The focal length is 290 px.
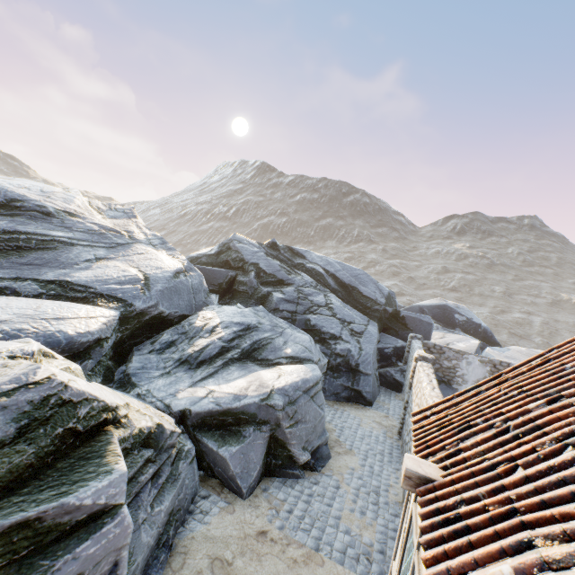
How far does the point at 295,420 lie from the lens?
7.74m

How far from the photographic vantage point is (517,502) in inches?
99.8

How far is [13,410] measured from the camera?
300 centimetres

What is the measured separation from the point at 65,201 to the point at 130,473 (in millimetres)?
12632

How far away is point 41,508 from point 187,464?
149 inches

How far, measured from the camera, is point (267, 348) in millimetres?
10398

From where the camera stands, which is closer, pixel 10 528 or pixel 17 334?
pixel 10 528

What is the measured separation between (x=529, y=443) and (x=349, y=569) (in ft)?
14.7

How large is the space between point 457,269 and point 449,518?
7901cm

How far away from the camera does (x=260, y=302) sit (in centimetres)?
1611

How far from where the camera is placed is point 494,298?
56.0 metres

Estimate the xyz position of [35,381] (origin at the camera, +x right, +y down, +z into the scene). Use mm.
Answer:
(-2890, 1077, 3297)

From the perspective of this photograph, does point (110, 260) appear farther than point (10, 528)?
Yes

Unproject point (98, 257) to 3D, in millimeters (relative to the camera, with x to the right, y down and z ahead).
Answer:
(-6876, -1094, 10453)

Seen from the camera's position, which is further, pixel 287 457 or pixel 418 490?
pixel 287 457

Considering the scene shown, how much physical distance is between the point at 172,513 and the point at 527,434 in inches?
236

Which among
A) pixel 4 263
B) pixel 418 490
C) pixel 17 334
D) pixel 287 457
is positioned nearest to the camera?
pixel 418 490

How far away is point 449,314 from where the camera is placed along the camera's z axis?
79.8ft

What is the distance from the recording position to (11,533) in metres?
2.54

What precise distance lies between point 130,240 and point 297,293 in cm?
863

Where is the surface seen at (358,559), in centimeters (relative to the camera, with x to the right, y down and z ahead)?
(138, 531, 561)

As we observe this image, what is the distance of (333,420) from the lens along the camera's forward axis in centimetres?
1110

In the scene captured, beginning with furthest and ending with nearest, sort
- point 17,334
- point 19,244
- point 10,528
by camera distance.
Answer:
point 19,244 > point 17,334 > point 10,528
